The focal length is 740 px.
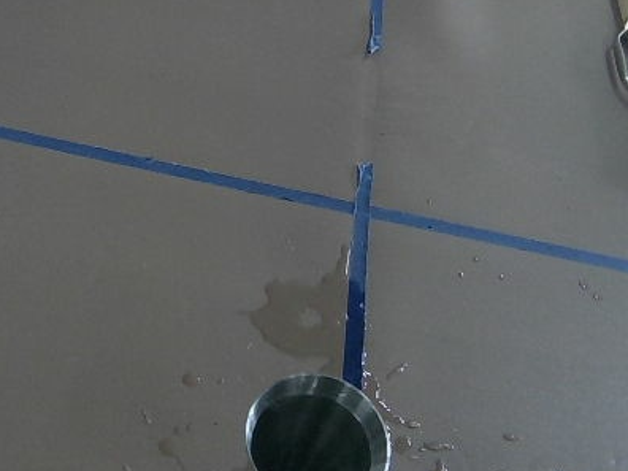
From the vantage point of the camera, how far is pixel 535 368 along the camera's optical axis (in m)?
0.42

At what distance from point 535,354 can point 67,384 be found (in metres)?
0.25

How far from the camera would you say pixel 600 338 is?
0.44 m

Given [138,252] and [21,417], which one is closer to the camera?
[21,417]

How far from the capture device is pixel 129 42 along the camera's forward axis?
1.673 ft

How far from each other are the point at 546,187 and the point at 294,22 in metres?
0.22

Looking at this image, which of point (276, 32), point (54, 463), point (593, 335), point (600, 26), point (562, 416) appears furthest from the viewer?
point (600, 26)

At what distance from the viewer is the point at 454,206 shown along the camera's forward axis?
0.48 m

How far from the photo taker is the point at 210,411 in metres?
0.36

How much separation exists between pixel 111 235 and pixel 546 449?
0.26 meters

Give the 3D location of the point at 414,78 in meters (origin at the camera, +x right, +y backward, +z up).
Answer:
(0.073, -0.552, 0.114)

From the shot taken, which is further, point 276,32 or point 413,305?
point 276,32

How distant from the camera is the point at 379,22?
0.58 meters

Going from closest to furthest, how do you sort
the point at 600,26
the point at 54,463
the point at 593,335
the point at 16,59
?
the point at 54,463
the point at 593,335
the point at 16,59
the point at 600,26

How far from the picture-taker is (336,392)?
24.9cm

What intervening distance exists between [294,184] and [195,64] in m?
0.12

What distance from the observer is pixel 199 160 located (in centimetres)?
45.6

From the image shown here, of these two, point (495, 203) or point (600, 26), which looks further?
point (600, 26)

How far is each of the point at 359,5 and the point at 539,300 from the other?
0.28 meters

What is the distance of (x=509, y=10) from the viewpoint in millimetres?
633

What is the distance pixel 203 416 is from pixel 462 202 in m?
0.23

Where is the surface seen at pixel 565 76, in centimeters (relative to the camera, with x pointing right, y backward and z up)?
(19.2, -59.3, 12.2)

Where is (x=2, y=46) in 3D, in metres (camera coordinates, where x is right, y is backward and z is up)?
(-0.207, -0.480, 0.126)
